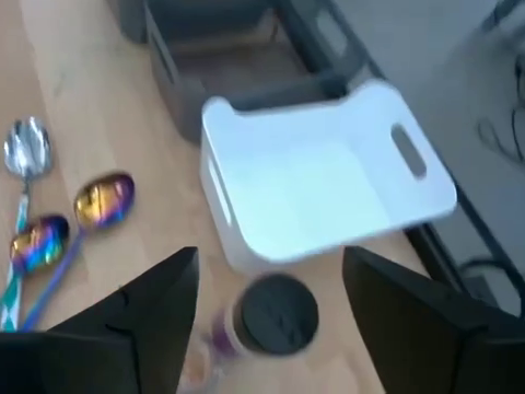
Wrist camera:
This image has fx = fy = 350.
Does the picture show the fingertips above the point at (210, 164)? no
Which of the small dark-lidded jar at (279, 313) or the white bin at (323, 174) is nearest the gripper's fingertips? the small dark-lidded jar
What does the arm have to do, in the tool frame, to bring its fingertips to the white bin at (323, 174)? right by 3.1 inches, down by 1.9 inches, forward by 10.0 inches
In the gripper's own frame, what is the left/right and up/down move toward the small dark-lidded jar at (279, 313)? right by 0.5 inches, down by 2.6 inches
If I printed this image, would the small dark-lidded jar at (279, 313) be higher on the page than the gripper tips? no
